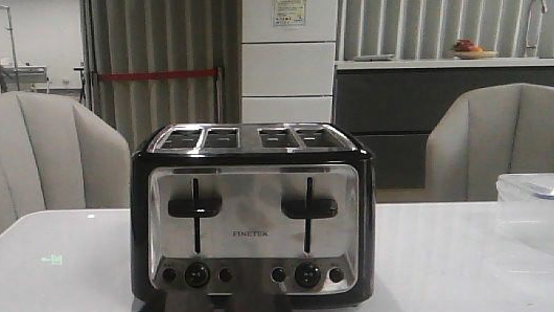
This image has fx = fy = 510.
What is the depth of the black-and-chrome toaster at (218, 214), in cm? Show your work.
Physical size ≈ 24.7 cm
Edge pixels: (132, 214), (373, 214)
Size in the image = 373 - 132 = 241 px
Depth = focal length · physical size / size in the image = 510 · 24.7 / 241 = 52.3 cm
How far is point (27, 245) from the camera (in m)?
0.772
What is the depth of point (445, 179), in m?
1.647
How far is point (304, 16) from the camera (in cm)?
319.7
